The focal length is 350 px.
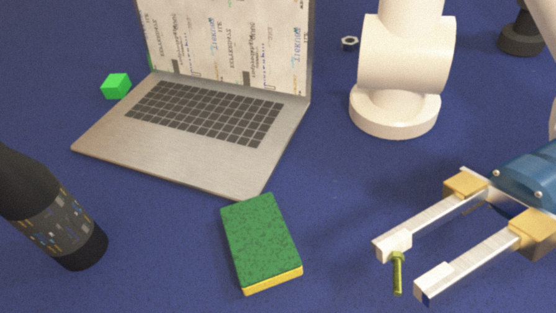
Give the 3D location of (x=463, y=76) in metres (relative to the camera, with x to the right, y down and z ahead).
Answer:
(0.332, -0.143, 0.622)

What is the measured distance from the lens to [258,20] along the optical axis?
54.9 cm

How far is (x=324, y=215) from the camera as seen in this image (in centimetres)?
45.1

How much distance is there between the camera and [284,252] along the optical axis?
0.391 metres

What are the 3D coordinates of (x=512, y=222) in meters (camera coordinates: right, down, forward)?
(0.172, 0.049, 0.255)

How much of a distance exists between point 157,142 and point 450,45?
0.445m

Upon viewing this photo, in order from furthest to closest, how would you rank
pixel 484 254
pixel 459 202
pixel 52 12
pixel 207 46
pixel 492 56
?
pixel 52 12, pixel 492 56, pixel 207 46, pixel 459 202, pixel 484 254

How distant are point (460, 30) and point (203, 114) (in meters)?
0.563

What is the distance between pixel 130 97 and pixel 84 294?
0.372m

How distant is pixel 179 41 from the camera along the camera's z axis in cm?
63.6

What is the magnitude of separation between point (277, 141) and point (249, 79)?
151 mm

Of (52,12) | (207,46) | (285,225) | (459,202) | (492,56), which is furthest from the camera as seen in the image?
(52,12)

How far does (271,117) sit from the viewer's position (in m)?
0.575

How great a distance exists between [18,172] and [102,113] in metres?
0.344

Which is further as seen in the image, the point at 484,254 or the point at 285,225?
the point at 285,225

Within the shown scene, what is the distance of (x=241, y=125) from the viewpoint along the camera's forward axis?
0.569m

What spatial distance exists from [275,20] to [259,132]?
175 millimetres

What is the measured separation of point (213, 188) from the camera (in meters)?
0.485

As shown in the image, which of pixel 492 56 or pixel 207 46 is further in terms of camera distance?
pixel 492 56

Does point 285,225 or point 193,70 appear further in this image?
point 193,70

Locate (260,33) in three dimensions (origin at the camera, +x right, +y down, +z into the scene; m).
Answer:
(-0.029, -0.198, 0.561)

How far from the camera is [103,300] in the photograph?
0.401m

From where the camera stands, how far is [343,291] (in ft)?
1.256
